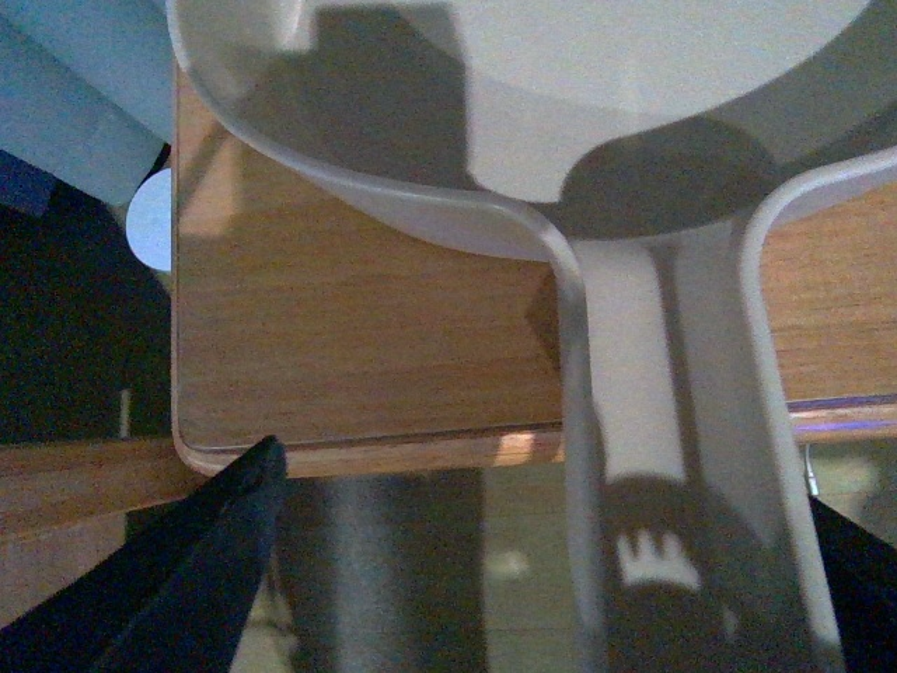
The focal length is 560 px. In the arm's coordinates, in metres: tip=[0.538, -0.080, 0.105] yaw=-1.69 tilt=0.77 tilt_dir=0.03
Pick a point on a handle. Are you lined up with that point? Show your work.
Handle: pixel (659, 421)
Going straight down, the gripper lands at: (505, 468)
Gap right in the image: about 0.027 m
Gap up in the image: about 0.007 m
Image right, in the arm's axes = (cos(yaw), sin(yaw)) = (cos(-1.69), sin(-1.69)) = (-0.119, -0.993)
Image up, in the arm's axes = (-sin(yaw), cos(yaw)) = (0.993, -0.119)
Move = gap right * image right + gap up * image up = 0.027 * (-0.119, -0.993) + 0.007 * (0.993, -0.119) = (0.004, -0.028) m
Goal = tip + move = (0.538, -0.080) + (0.004, -0.028) = (0.542, -0.108) m
Distance to move = sqrt(0.004^2 + (-0.028)^2) = 0.028 m
Lined up (within 0.02 m)? 0.028 >= 0.02, so no
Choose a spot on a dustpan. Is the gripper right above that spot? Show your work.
Dustpan: pixel (561, 98)
Going straight down, the gripper lands at: (505, 468)
Gap right in the image: about 0.018 m
Gap up in the image: about 0.108 m
Image right, in the arm's axes = (cos(yaw), sin(yaw)) = (cos(-1.69), sin(-1.69)) = (-0.119, -0.993)
Image up, in the arm's axes = (-sin(yaw), cos(yaw)) = (0.993, -0.119)
Move = gap right * image right + gap up * image up = 0.018 * (-0.119, -0.993) + 0.108 * (0.993, -0.119) = (0.105, -0.031) m
Goal = tip + move = (0.538, -0.080) + (0.105, -0.031) = (0.643, -0.111) m
Distance to move = sqrt(0.105^2 + (-0.031)^2) = 0.109 m
Lined up (within 0.02 m)? 0.109 >= 0.02, so no
